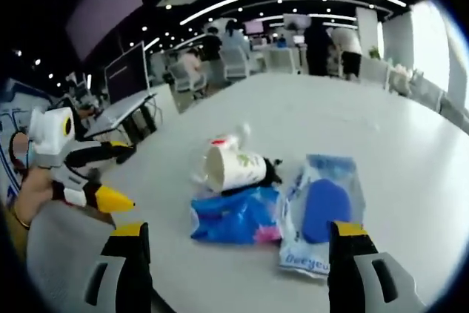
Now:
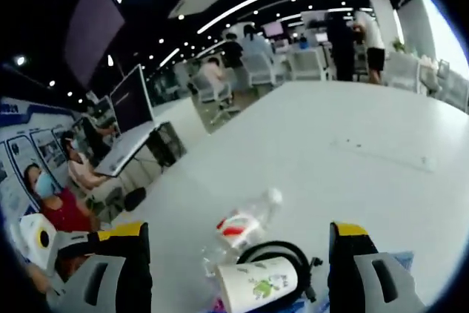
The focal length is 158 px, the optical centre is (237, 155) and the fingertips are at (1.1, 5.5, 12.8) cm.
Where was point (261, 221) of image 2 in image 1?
[237, 141]
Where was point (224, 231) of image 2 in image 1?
[213, 142]
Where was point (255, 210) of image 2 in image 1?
[233, 134]
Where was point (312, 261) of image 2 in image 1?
[274, 162]
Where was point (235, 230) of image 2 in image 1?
[220, 140]
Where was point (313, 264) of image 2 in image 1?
[276, 163]
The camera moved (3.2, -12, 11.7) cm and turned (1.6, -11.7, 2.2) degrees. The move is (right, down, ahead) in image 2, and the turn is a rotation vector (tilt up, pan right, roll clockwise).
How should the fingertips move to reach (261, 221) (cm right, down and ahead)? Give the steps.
In image 1: (237, 141)
Lens distortion: too large to triangulate
Estimated depth ≈ 21.3 cm
Right of the camera ≈ 3.5 cm
Down from the camera ≈ 9.5 cm
Offset = (right, down, depth) - fingertips = (3.5, 9.5, 21.3) - (1.1, 5.5, 12.8) = (2.4, 4.0, 8.5) cm
If I closed now, would that point be between the fingertips? no
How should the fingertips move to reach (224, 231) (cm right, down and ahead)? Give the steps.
In image 1: (213, 142)
Lens distortion: too large to triangulate
Estimated depth ≈ 19.8 cm
Right of the camera ≈ -1.8 cm
Down from the camera ≈ 10.4 cm
Offset = (right, down, depth) - fingertips = (-1.8, 10.4, 19.8) - (1.1, 5.5, 12.8) = (-2.9, 4.9, 7.0) cm
If I closed now, would that point be between the fingertips? no
